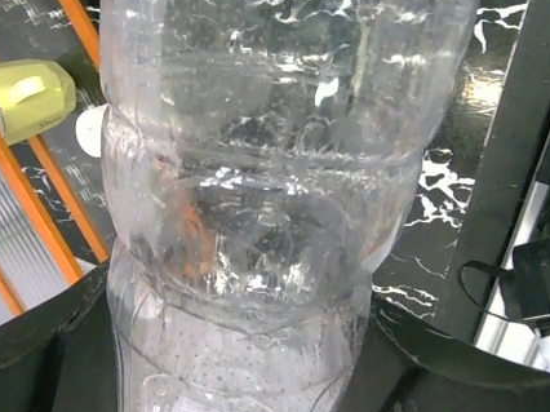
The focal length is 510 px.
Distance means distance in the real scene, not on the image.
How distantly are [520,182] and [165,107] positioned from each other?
0.409 m

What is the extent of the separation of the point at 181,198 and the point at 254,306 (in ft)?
0.073

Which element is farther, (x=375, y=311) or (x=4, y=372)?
(x=375, y=311)

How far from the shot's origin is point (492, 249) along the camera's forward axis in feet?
1.495

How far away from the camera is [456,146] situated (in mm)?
427

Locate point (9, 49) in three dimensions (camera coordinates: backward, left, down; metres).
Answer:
(-0.592, 0.328, -0.193)

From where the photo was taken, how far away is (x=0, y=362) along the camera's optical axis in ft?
0.216

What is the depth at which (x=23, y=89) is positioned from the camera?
469 mm

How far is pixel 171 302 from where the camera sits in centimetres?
8.9

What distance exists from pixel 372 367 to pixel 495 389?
0.041m

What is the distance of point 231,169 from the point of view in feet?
0.259

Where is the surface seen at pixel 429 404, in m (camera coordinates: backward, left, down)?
(-0.071, -0.021, 0.027)

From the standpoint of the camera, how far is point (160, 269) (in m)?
0.087

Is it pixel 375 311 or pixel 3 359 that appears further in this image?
pixel 375 311

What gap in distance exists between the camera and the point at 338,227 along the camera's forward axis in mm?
85

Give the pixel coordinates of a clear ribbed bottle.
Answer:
[262, 204]

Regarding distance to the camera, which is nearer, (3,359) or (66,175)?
(3,359)

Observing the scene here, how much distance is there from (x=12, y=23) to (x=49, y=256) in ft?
0.993
